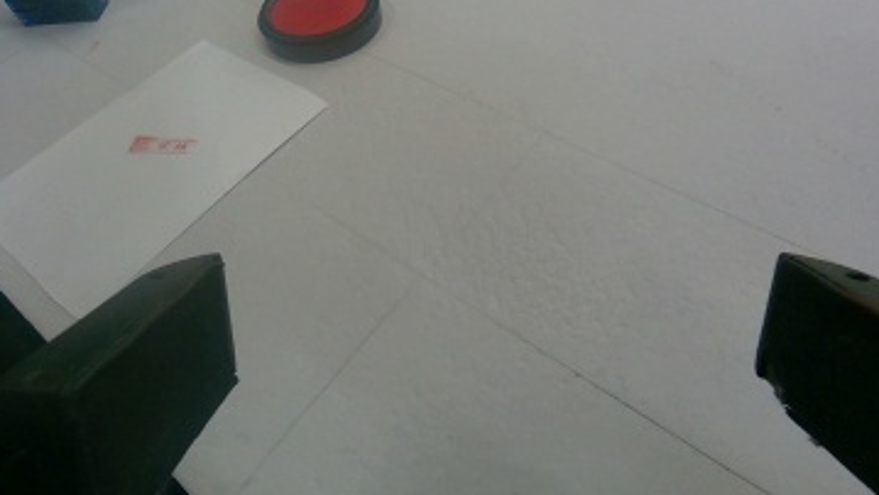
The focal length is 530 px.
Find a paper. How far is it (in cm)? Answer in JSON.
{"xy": [96, 204], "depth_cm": 24.5}
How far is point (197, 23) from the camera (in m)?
0.32
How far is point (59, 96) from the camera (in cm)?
29.2
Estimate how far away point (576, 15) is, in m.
0.29
